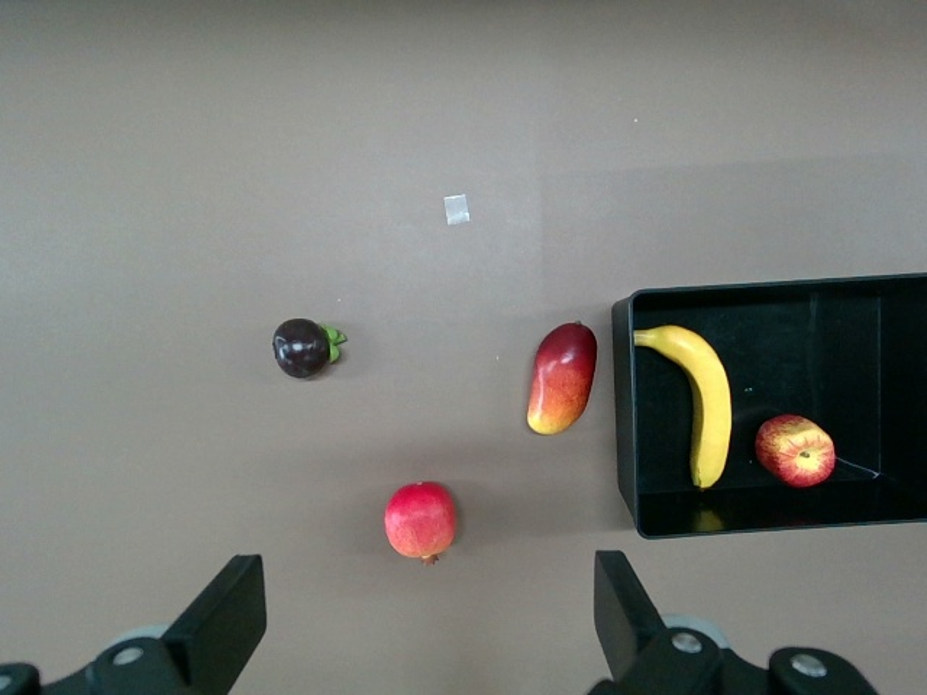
For someone behind the camera facing the same way, is the apple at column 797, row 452 on their left-hand side?

No

Tap the mango-like fruit at column 565, row 361 on its right side, camera view. Does the mango-like fruit at column 565, row 361 end up closer or farther, relative to the apple?

Farther

Splitting the image down the middle, would the left piece hold less or more of the banana than the right piece?

Less

